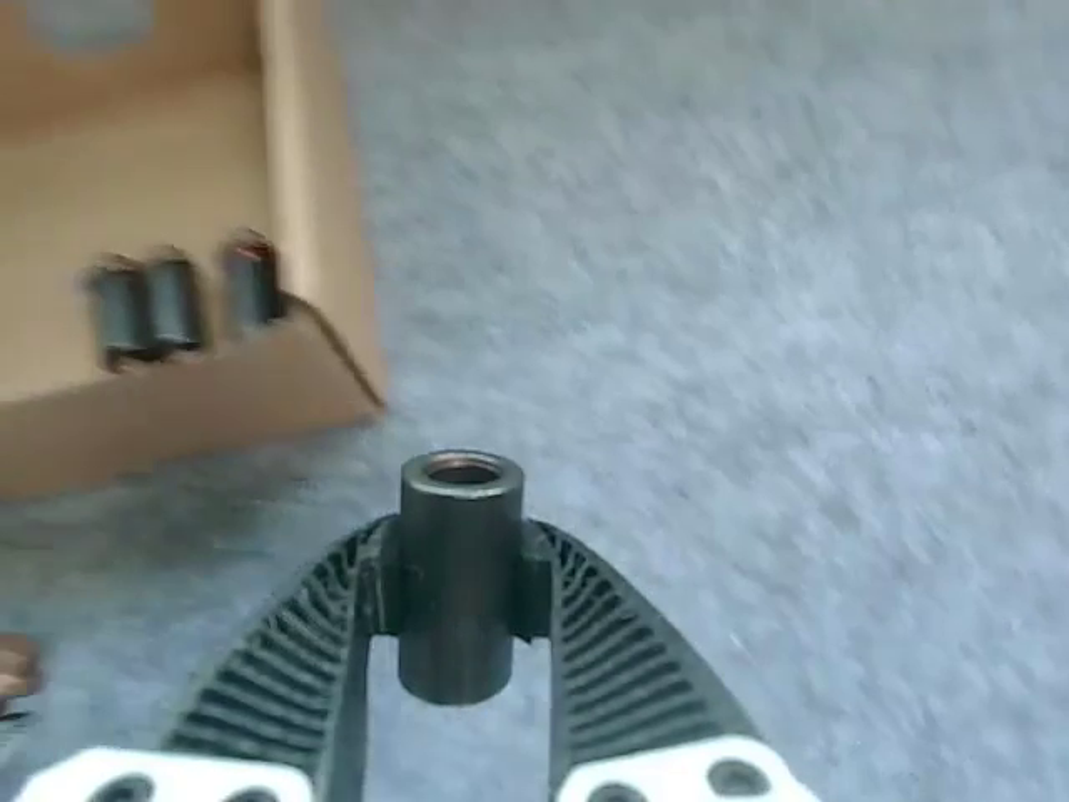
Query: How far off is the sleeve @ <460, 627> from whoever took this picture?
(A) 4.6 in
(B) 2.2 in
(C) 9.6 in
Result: A
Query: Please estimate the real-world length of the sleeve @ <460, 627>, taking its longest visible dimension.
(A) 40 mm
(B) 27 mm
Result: A
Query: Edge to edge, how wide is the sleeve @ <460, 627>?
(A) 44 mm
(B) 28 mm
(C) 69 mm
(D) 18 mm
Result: D
